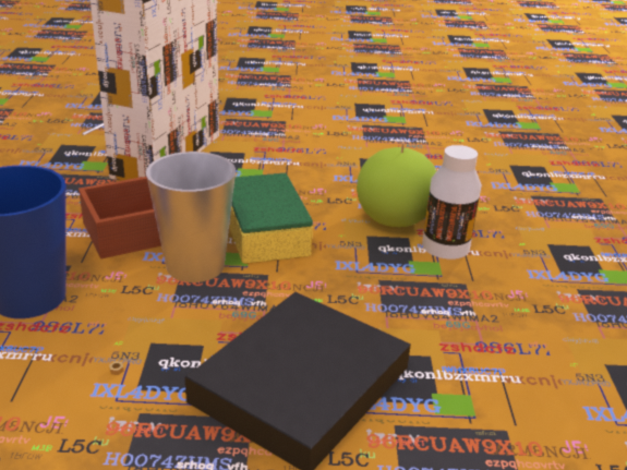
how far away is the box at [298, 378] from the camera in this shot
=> Around 20.9 inches.
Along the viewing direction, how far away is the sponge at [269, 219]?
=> Around 27.3 inches.
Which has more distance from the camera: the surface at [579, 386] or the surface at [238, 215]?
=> The surface at [238, 215].
